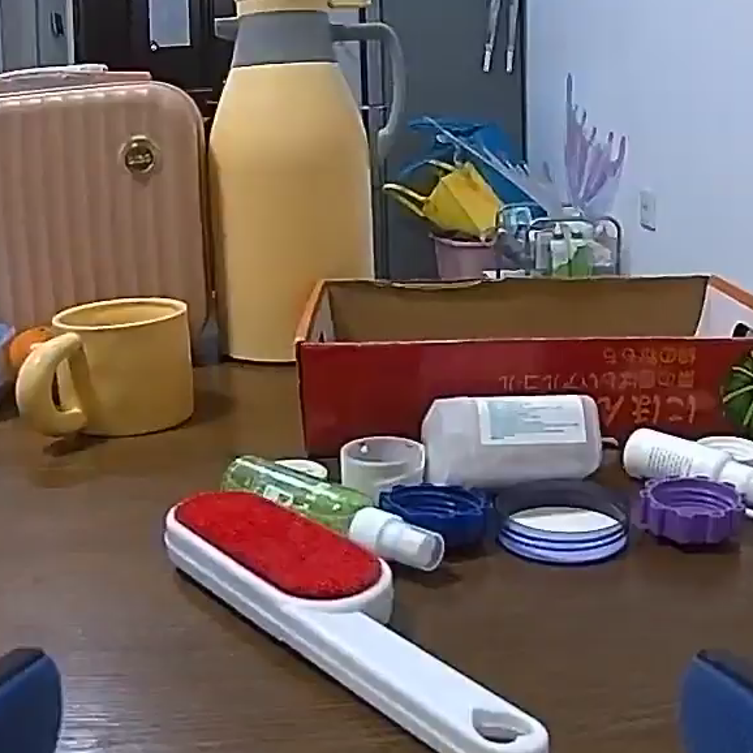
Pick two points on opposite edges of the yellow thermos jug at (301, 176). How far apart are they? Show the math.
True span ~ 13.8 cm
Edge pixels: (208, 171), (373, 181)
Span in the image = sqrt((373 - 208)**2 + (181 - 171)**2) = 165 px
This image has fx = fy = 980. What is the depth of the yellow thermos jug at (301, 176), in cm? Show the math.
Distance = focal length * true span / span in the image = 980 * 13.8 / 165 = 82.0 cm
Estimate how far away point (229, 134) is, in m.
0.769
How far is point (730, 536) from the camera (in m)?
0.447
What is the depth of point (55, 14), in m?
4.307
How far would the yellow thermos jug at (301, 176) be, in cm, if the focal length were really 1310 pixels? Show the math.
Distance = focal length * true span / span in the image = 1310 * 13.8 / 165 = 109.6 cm
